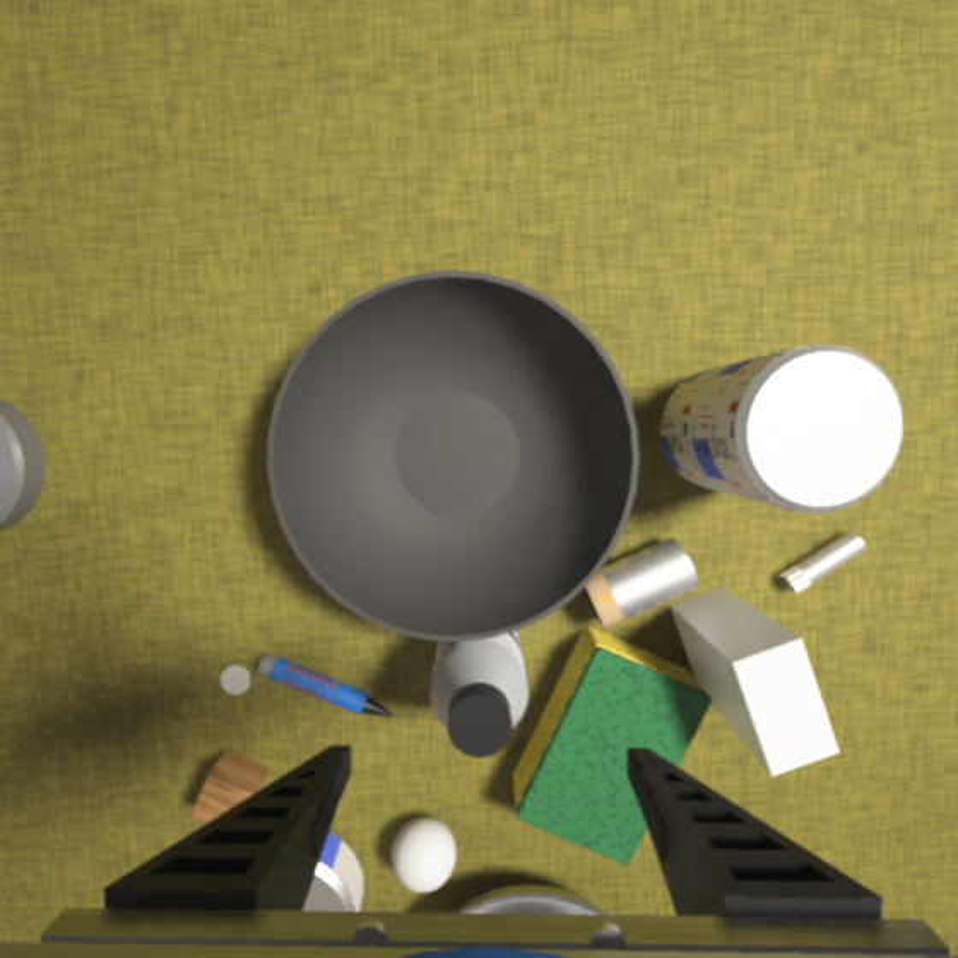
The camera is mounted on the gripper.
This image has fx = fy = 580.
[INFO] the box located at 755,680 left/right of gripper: Right.
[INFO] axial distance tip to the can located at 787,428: 11 centimeters.
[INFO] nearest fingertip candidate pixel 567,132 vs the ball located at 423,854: The ball located at 423,854.
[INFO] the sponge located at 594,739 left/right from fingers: 6 centimeters right.
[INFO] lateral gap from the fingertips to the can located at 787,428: 13 centimeters right.
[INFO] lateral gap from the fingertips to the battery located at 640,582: 9 centimeters right.
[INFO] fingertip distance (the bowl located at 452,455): 23 centimeters.
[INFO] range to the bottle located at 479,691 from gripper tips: 12 centimeters.
